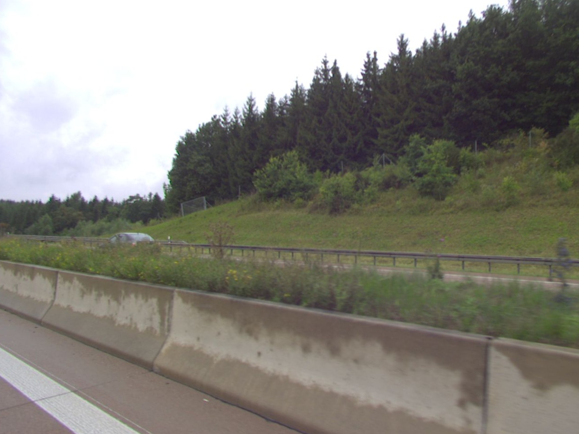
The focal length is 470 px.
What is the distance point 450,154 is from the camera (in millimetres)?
40434

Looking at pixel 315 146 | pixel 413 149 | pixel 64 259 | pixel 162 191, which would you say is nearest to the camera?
pixel 64 259

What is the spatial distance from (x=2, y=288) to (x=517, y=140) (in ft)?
146

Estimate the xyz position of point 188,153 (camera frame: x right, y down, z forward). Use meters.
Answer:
(-14.48, -8.97, 69.60)

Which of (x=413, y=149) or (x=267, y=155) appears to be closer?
(x=413, y=149)

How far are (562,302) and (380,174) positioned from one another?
41.8 meters

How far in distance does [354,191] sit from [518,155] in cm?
1471

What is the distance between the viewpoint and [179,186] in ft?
231

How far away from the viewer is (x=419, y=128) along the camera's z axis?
1982 inches

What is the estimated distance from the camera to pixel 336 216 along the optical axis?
136 ft

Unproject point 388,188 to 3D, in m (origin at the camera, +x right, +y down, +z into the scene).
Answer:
(9.16, -2.60, 42.57)

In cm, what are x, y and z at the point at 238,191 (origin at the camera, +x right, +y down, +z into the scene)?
(-660, -328, 6342)

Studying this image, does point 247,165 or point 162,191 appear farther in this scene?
point 162,191

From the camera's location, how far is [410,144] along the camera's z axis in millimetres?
50496

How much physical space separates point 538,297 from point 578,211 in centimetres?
2768

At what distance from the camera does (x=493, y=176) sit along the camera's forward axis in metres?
34.0

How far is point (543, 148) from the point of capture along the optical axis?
35765mm

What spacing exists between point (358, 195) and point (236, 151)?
28597 mm

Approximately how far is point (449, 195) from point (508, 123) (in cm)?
1756

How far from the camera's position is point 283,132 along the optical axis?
6206 cm

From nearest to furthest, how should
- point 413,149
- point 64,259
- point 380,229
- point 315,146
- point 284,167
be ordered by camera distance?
point 64,259, point 380,229, point 413,149, point 284,167, point 315,146

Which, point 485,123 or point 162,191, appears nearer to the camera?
point 485,123

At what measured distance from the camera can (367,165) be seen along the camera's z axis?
54121mm
